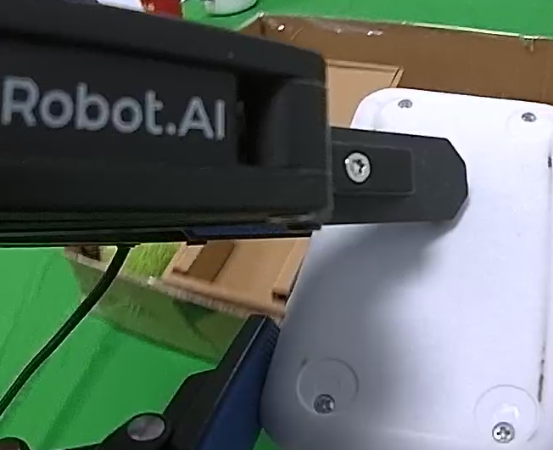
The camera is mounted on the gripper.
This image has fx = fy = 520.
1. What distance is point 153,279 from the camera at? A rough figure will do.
about 11 inches
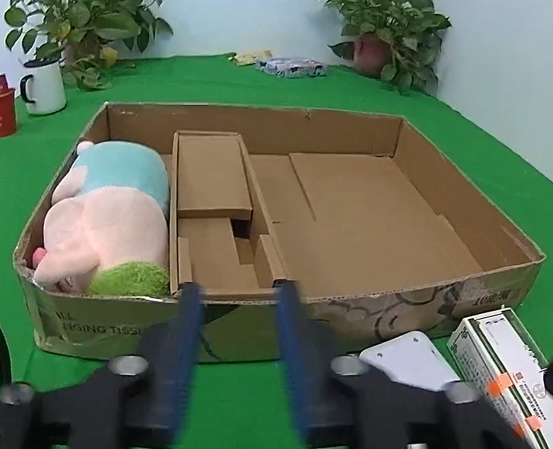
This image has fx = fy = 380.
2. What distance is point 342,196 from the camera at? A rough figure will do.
about 18 inches
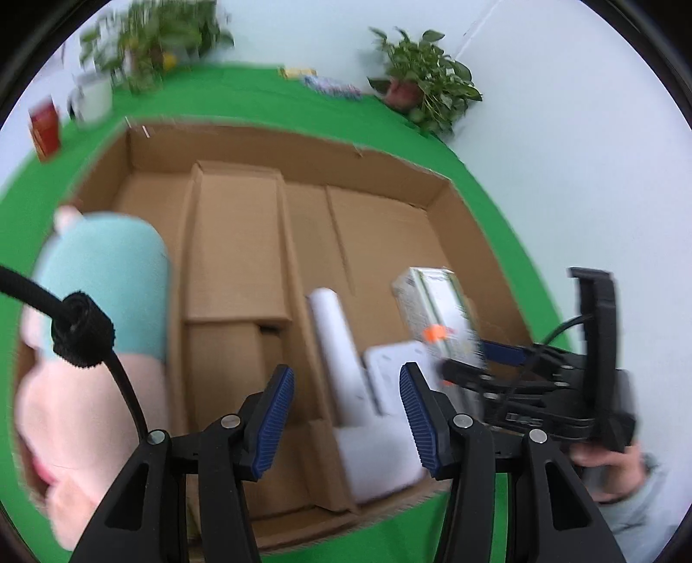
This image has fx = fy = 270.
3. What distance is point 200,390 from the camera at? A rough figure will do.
about 5 inches
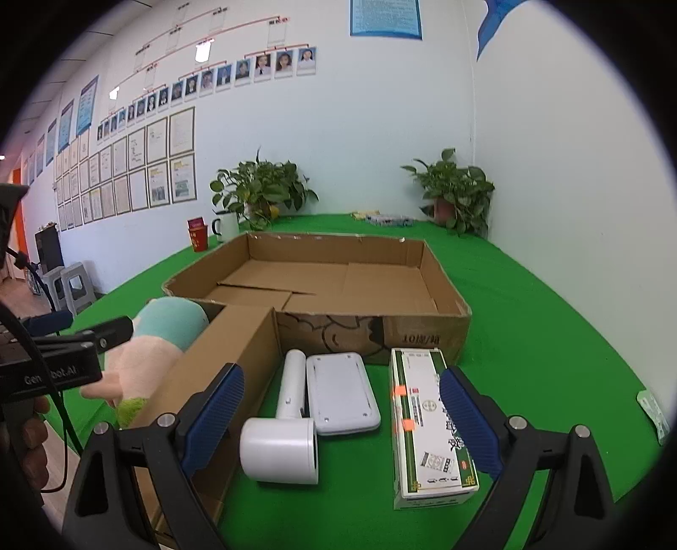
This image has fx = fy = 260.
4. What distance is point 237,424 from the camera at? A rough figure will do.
about 8 inches
